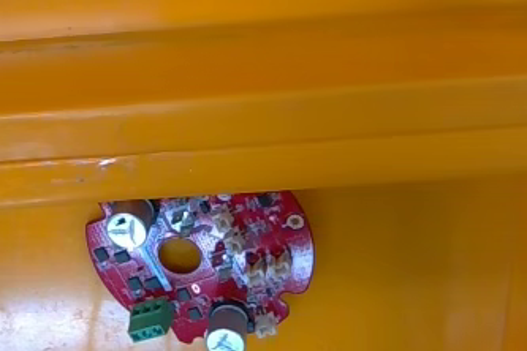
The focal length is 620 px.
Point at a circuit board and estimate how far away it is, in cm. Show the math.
Pixel: (250, 253)
Opposite edges: (100, 277), (313, 259)
Span in the image = √((313 - 100)² + (277 - 259)²) = 214 px
Actual span ≈ 8.8 cm
Distance = focal length × actual span / span in the image = 620 × 8.8 / 214 = 25.5 cm
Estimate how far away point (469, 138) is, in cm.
17.4
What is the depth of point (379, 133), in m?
0.174
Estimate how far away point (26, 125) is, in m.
0.174
